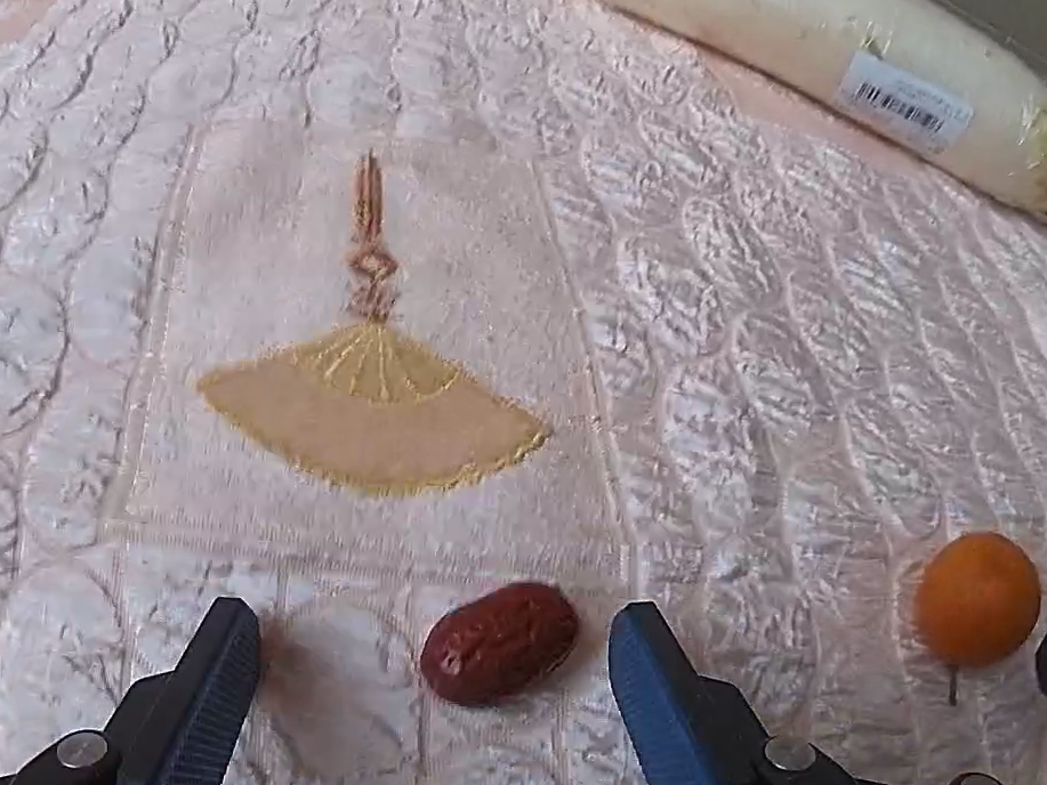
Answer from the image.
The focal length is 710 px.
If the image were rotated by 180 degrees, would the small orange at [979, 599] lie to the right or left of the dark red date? left
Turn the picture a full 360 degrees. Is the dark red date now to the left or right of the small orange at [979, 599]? left
